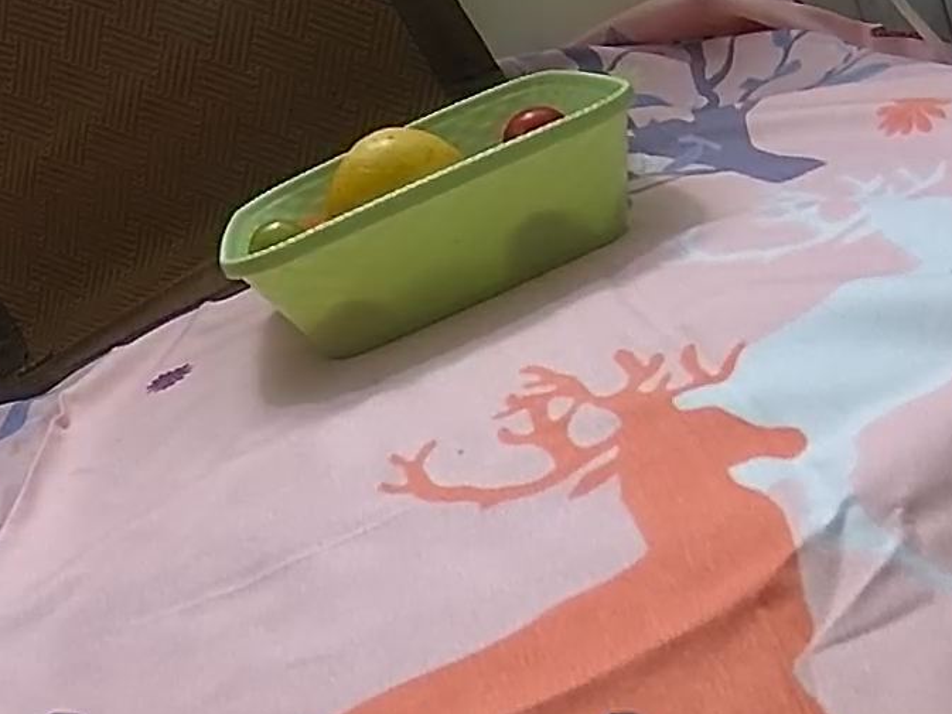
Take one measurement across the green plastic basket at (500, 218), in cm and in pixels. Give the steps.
True size ≈ 15.1 cm
Opposite edges: (263, 294), (625, 131)
Size in the image = sqrt((625 - 263)^2 + (294 - 131)^2) = 397 px
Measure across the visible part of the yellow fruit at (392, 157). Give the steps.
True size ≈ 4.9 cm
Opposite edges: (328, 186), (439, 137)
Size in the image = sqrt((439 - 328)^2 + (186 - 137)^2) = 121 px
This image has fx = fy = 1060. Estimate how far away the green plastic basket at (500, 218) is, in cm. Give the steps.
Depth = focal length * true size / size in the image = 1060 * 15.1 / 397 = 40.3 cm
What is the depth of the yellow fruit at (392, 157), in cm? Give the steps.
Depth = focal length * true size / size in the image = 1060 * 4.9 / 121 = 42.9 cm
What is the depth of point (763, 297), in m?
0.297
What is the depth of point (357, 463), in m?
0.331
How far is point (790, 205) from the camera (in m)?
0.346
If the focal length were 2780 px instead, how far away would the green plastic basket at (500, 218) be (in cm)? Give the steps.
Depth = focal length * true size / size in the image = 2780 * 15.1 / 397 = 105.7 cm
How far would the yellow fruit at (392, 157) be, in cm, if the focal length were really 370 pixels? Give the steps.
Depth = focal length * true size / size in the image = 370 * 4.9 / 121 = 15.0 cm
